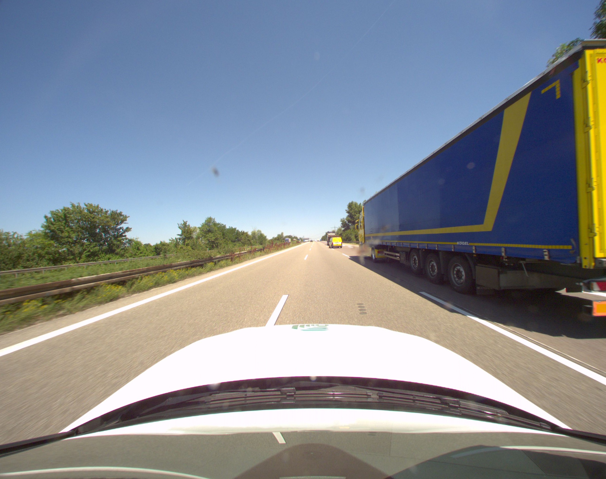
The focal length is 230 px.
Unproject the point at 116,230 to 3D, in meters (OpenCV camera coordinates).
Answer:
(-28.95, -1.18, 34.47)

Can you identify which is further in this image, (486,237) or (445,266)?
(445,266)

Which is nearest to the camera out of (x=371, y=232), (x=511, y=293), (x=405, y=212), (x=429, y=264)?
(x=511, y=293)

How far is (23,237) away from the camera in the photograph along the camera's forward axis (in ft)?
77.6

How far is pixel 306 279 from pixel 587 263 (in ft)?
22.4

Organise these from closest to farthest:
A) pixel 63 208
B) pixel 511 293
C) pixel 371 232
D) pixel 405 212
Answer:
pixel 511 293
pixel 405 212
pixel 371 232
pixel 63 208

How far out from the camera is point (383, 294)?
598 centimetres

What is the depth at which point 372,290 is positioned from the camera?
21.1 feet

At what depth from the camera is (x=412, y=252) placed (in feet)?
28.6

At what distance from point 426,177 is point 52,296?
420 inches

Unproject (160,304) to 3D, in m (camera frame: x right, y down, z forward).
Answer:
(-3.70, 1.66, 5.74)

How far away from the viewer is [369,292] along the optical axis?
6362mm

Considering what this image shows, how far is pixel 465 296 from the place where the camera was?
17.9ft

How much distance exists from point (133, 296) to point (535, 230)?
31.6 feet

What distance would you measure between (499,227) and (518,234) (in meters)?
0.44

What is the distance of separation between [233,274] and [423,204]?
333 inches

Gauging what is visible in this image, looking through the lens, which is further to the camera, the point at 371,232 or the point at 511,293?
the point at 371,232

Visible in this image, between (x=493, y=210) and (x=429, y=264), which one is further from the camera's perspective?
(x=429, y=264)

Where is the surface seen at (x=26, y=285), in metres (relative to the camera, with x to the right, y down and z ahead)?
(-6.03, 1.01, 4.87)

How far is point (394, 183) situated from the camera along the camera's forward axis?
1023 centimetres

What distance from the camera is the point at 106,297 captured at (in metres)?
6.52

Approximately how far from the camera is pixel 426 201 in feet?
24.4

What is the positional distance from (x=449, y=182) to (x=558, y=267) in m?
3.07
